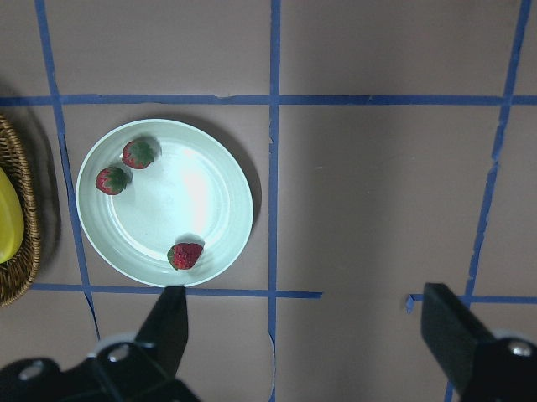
the basket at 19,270 sideways distance from gripper (cm; count right as positive) = -32.6
the plate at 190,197 sideways distance from gripper (cm; use signs: + is right) = -11.4
the strawberry at 183,255 sideways distance from gripper (cm; positive means right) = -12.1
TCP to the basket along tool axis (cm) = 28.8
